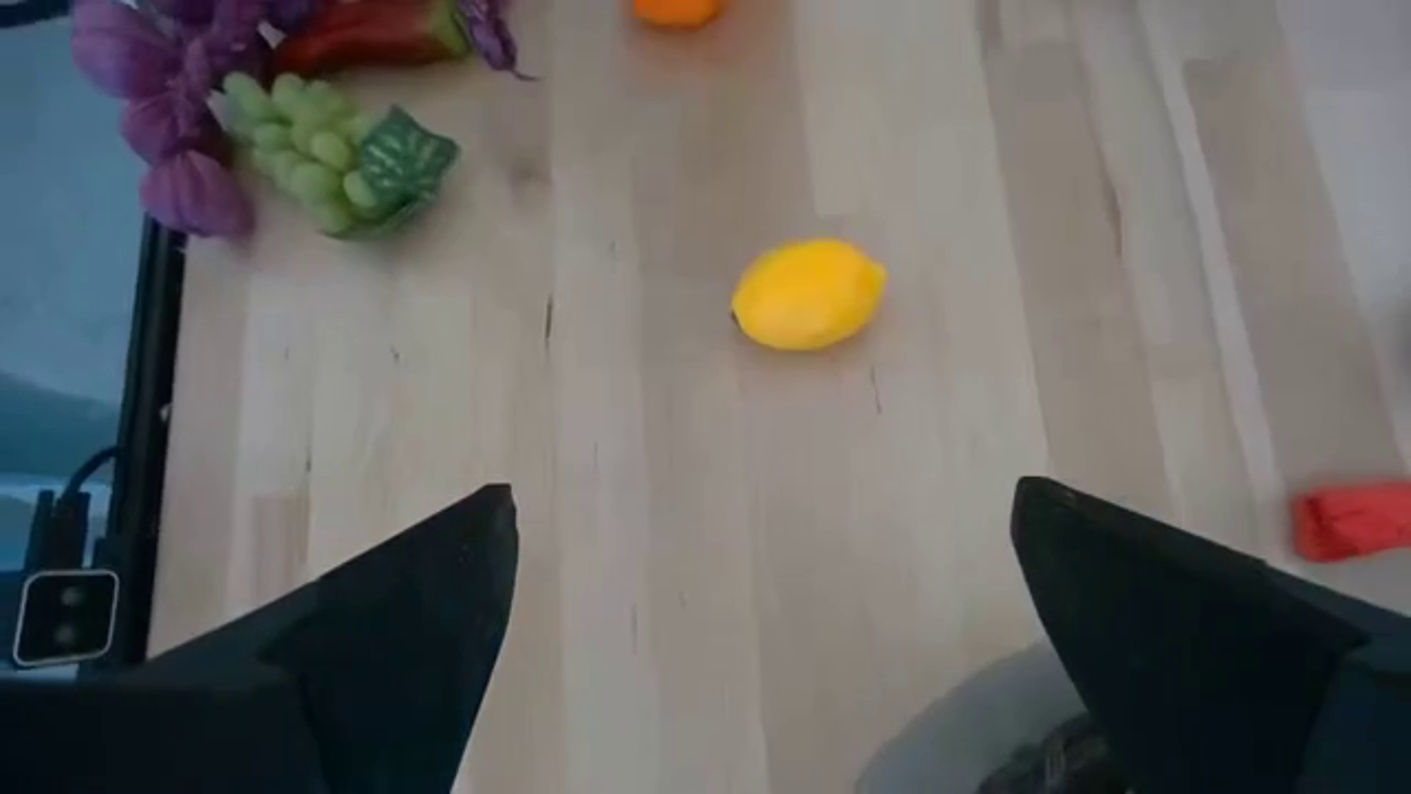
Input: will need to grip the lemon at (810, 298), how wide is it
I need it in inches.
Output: 2.7
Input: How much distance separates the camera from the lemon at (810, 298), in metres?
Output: 0.317
